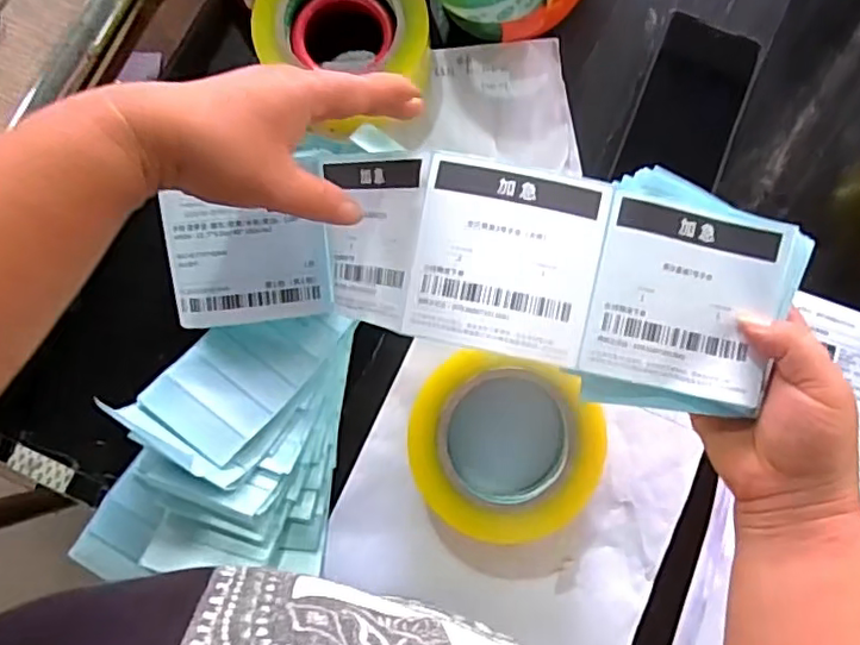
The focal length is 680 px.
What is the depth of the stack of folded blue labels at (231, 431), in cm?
42.8
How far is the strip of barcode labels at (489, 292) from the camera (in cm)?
39.3
